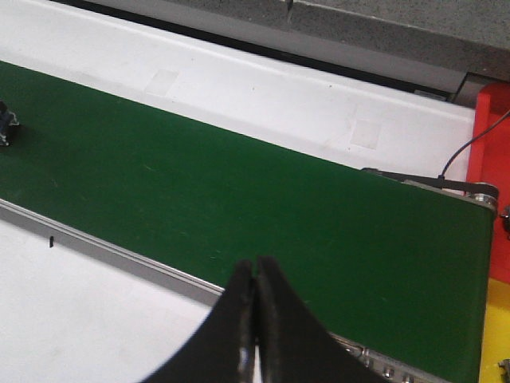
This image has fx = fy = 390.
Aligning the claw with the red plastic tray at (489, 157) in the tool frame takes 26.1 cm right and 5.9 cm down.
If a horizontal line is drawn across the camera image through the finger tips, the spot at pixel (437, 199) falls above it.
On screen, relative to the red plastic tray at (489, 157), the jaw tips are lower.
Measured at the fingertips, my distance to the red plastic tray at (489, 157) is 42.6 cm.
